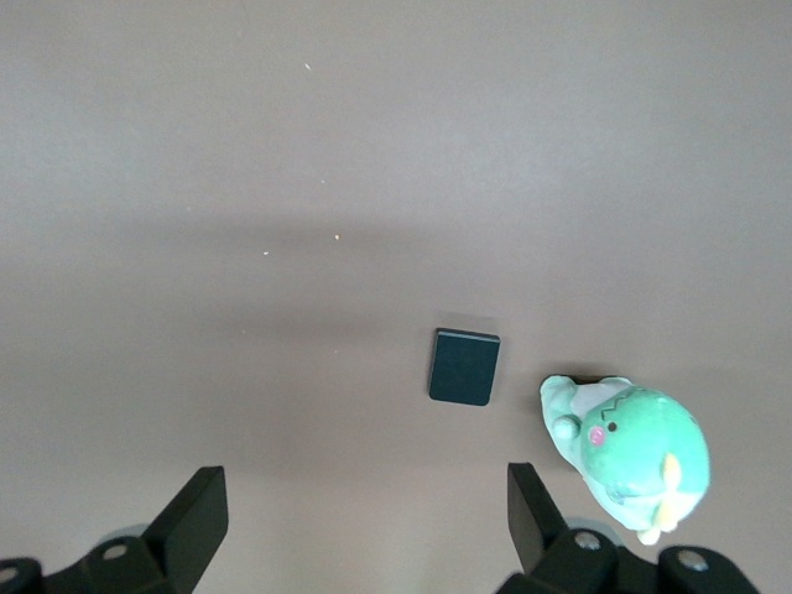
How far should the hand move laterally to line up with the green plush toy? (Unit: centimetres) Tell me briefly.
=> 20.6 cm to the right to line up with the green plush toy.
tcp to the green plush toy along the approach axis, how far
(Unit: centimetres) Tell me briefly.
=> The green plush toy: 21.7 cm.
